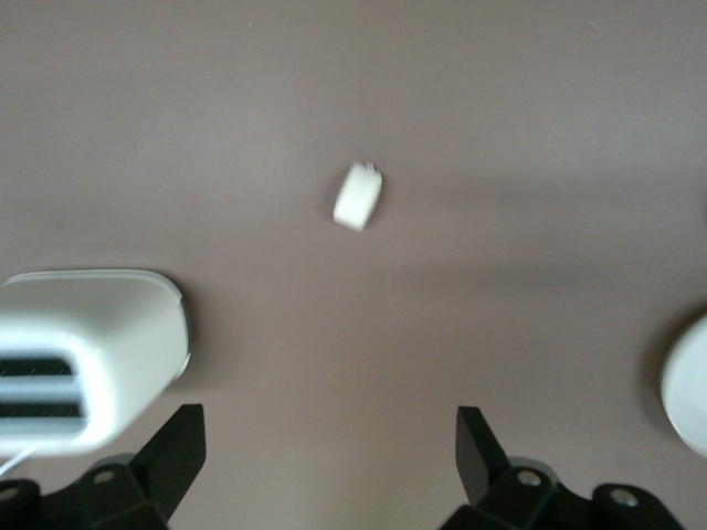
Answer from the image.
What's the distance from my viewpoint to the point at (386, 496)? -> 55.5 centimetres
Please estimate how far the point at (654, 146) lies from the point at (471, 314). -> 25.9 centimetres
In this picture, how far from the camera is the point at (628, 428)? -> 52.2 centimetres
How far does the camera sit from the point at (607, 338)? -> 49.4 centimetres
